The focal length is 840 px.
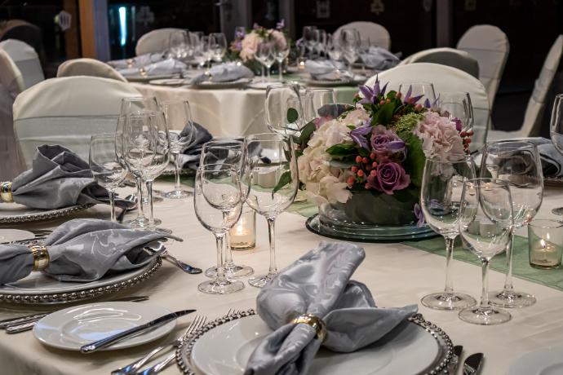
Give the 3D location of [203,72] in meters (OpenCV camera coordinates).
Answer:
(-0.46, -0.69, 5.00)

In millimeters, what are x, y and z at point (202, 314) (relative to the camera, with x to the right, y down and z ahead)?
(-120, 193, 1282)

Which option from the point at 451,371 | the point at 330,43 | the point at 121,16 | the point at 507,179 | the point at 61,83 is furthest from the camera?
the point at 121,16

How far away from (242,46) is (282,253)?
11.5ft

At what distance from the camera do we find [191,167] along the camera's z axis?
7.41 feet

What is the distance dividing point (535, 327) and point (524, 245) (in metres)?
0.43

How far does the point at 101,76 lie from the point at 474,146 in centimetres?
224

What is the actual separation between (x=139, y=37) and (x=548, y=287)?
708 centimetres

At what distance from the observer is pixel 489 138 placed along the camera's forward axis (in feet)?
13.9

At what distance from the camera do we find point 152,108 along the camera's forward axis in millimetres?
2125

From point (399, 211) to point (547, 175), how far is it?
1.88 feet

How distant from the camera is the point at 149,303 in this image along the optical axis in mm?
1316

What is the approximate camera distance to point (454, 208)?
125 cm

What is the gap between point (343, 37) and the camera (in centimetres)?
465

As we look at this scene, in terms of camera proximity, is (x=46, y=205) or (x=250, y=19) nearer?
(x=46, y=205)

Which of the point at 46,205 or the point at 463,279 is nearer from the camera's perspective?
the point at 463,279

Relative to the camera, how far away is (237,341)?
3.59ft

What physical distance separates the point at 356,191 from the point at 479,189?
479 millimetres

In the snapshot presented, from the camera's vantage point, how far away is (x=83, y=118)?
2.81 meters

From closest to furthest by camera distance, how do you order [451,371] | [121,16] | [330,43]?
[451,371]
[330,43]
[121,16]

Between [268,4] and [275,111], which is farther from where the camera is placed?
[268,4]

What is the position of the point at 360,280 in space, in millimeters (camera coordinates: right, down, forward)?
(132, 156, 1408)

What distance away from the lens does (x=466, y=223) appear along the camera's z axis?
119cm
